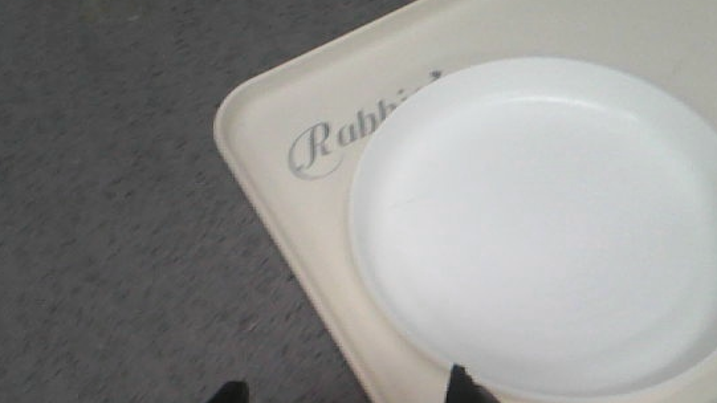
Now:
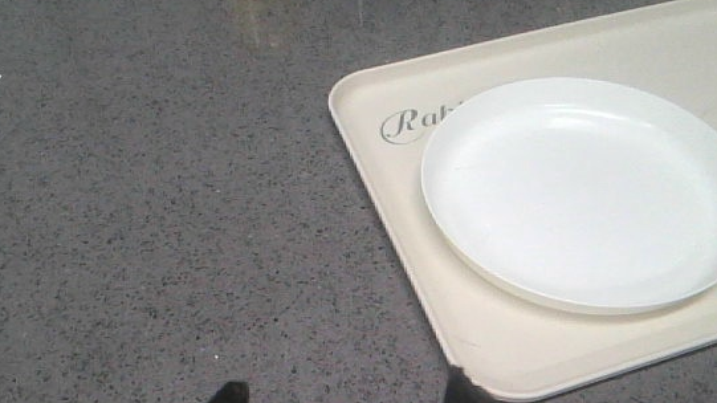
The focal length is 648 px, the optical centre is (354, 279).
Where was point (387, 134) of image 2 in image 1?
[298, 166]
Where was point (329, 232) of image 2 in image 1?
[255, 321]
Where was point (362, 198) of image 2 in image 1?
[285, 265]
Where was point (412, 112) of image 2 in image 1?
[324, 126]
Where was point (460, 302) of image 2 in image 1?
[428, 398]
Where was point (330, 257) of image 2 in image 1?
[262, 362]
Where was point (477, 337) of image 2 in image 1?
out of view
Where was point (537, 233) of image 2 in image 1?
[503, 283]
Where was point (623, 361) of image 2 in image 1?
out of view
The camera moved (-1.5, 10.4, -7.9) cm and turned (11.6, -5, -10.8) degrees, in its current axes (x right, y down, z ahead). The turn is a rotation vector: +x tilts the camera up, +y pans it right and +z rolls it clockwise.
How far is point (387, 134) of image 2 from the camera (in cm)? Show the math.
Match in image 1: (298, 166)
Lens distortion: small
Without the rotation = (298, 166) rotated by (-11.6, 5, 10.8) degrees = (364, 295)
Disparity in y = 295 - 134 = 161 px
Pixels from centre = 295 - 279 = 16 px
Depth = (focal length * move down - pixels from centre * move ahead) / disparity = (648 * 10.4 - 16 * (-7.9)) / 161 = (6739.2 - (-126.4)) / 161 = 6865.6 / 161 = 42.6 cm
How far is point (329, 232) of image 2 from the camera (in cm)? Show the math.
Match in image 1: (255, 321)
Lens distortion: small
Without the rotation = (255, 321) rotated by (-11.6, 5, 10.8) degrees = (291, 440)
Disparity in y = 440 - 232 = 208 px
Pixels from centre = 440 - 279 = 161 px
Depth = (focal length * move down - pixels from centre * move ahead) / disparity = (648 * 10.4 - 161 * (-7.9)) / 208 = (6739.2 - (-1271.9)) / 208 = 8011.1 / 208 = 38.5 cm
